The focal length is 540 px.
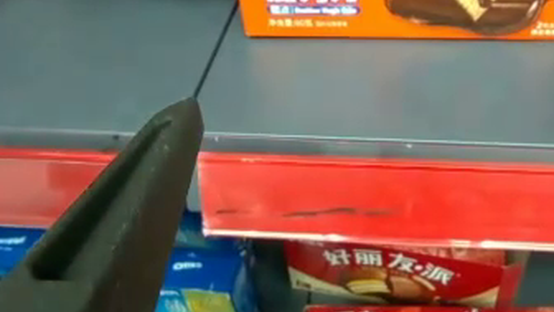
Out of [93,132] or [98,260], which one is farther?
[93,132]

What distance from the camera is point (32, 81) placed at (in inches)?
12.08

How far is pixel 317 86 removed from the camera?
269mm

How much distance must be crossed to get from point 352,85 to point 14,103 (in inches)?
6.63

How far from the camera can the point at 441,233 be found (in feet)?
0.767

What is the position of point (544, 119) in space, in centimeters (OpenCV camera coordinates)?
(12.2, -1.6, 23.0)

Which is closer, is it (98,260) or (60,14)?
(98,260)

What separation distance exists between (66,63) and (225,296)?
282mm

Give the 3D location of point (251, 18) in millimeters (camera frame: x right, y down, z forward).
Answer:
(-13, -74, 296)

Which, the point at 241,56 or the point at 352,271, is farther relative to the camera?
the point at 352,271

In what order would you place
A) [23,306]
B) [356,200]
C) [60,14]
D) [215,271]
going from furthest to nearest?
1. [215,271]
2. [60,14]
3. [356,200]
4. [23,306]

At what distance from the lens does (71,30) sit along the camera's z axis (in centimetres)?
33.9

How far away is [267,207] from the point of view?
0.252m

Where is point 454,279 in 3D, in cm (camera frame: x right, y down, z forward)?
(18.2, 12.8, 53.9)

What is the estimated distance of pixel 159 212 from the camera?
101 millimetres

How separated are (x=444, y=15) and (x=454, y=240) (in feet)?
0.388

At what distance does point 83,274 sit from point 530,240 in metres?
0.199

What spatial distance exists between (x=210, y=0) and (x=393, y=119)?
0.158 meters

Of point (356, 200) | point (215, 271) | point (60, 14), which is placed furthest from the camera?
point (215, 271)

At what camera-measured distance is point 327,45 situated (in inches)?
11.55

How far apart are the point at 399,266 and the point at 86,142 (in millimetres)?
377

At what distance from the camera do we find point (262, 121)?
0.257 meters

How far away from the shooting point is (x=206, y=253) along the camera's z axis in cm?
54.2
